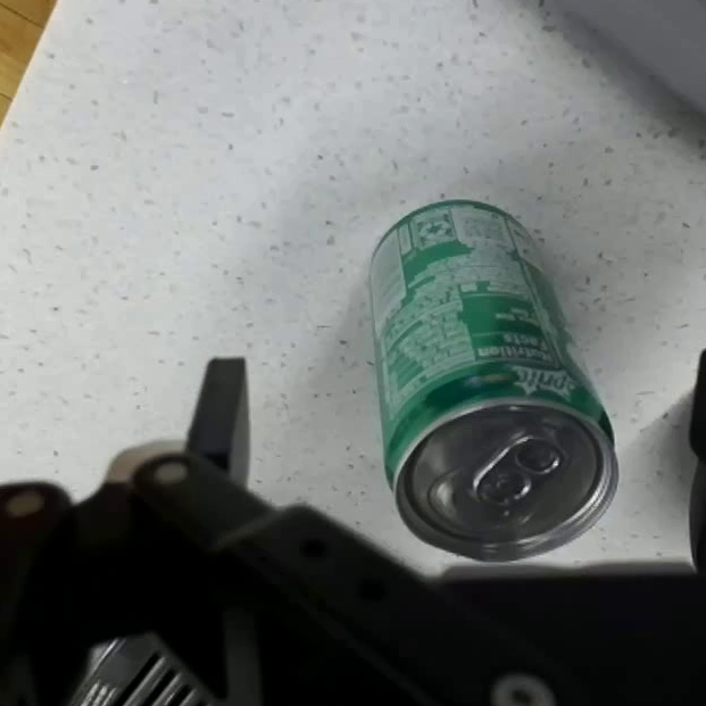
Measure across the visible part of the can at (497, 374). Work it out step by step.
Physical span ≈ 5.0 cm
Opposite edges: (381, 413), (572, 349)
Apparent span = √((572 − 381)² + (413 − 349)²) = 201 px
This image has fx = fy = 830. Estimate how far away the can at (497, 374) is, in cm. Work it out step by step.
Depth = focal length × physical span ÷ apparent span = 830 × 5.0 ÷ 201 = 20.6 cm
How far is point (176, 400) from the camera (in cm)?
32.6
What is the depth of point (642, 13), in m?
0.221
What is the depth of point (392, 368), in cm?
21.9
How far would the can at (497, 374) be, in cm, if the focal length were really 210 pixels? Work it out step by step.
Depth = focal length × physical span ÷ apparent span = 210 × 5.0 ÷ 201 = 5.2 cm
